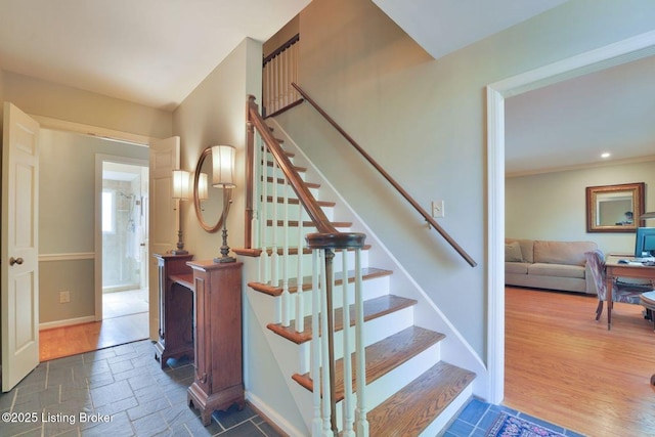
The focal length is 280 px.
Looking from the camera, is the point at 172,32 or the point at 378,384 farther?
the point at 172,32

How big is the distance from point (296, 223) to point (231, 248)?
1.80 ft

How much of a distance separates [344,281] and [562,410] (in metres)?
1.90

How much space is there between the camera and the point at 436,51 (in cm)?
204

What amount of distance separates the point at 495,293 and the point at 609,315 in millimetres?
2628

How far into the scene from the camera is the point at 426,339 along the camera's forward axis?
1.93m

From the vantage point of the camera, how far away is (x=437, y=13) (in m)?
1.65

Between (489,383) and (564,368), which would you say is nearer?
(489,383)

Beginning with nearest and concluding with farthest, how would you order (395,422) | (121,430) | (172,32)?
(395,422)
(121,430)
(172,32)

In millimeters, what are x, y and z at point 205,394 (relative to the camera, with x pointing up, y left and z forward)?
(-1131, 786, 1779)

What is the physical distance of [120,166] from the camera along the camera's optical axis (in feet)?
16.3

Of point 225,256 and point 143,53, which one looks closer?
point 225,256

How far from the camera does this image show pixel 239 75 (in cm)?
218

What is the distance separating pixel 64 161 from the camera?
370cm

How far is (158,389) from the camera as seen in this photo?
2117 millimetres

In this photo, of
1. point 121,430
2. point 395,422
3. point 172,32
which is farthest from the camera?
point 172,32

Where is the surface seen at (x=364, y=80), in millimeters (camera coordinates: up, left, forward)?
(1334, -361, 2674)

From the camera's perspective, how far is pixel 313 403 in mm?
1235

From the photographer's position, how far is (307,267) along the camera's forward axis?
6.93ft

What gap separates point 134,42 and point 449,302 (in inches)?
123

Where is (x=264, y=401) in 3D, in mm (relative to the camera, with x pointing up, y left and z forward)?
(-1182, 406, 1786)

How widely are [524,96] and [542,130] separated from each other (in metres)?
1.33

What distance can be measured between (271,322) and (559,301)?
5065 mm
